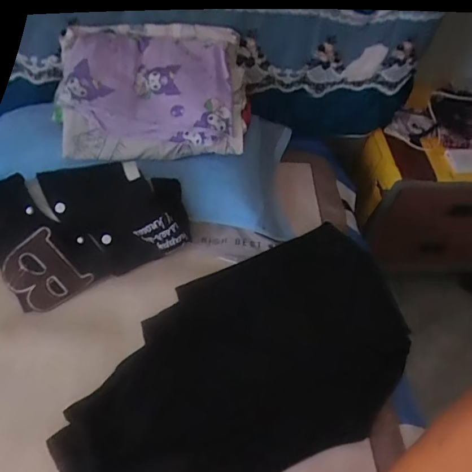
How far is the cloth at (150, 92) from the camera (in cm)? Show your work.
Endpoints: (54, 99), (246, 99)
Actual size: about 32.7 cm
Size in pixels = 246 - 54 = 192 px
Focal length: about 430 px
Distance = focal length * actual size / size in pixels = 430 * 32.7 / 192 = 73.2 cm
